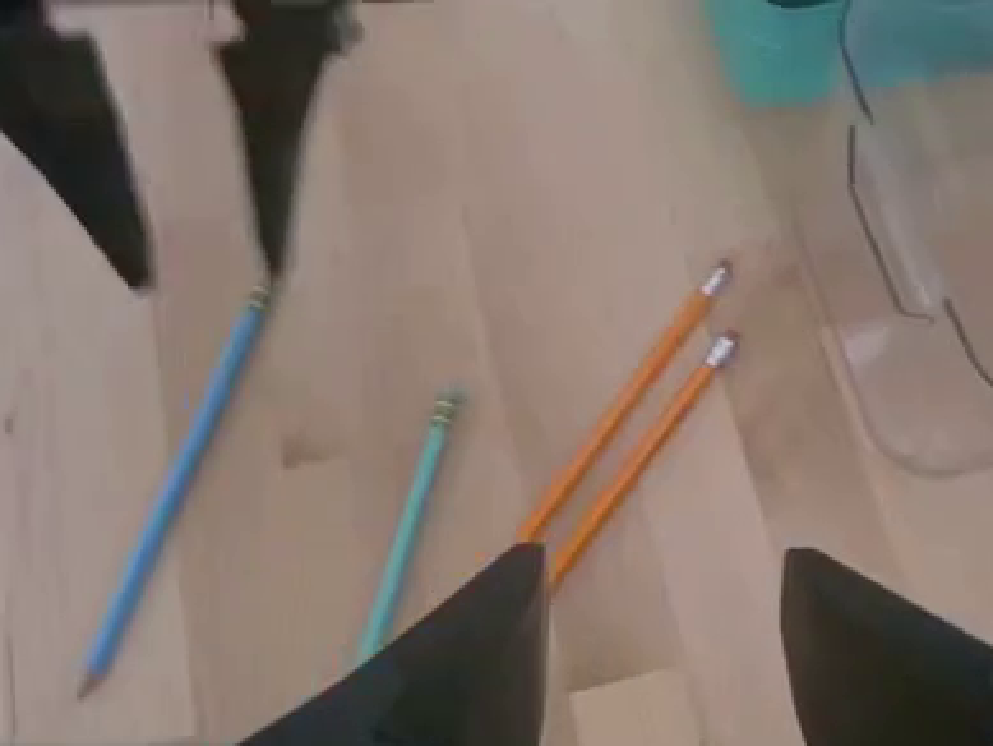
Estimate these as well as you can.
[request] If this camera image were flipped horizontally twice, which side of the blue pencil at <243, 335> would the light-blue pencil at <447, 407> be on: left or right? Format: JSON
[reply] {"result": "right"}
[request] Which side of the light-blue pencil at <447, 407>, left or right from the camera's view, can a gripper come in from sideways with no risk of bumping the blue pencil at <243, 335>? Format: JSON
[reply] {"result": "right"}
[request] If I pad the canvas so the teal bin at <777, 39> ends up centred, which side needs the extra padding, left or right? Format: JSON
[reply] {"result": "right"}
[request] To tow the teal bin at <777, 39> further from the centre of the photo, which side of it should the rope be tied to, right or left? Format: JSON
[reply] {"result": "right"}
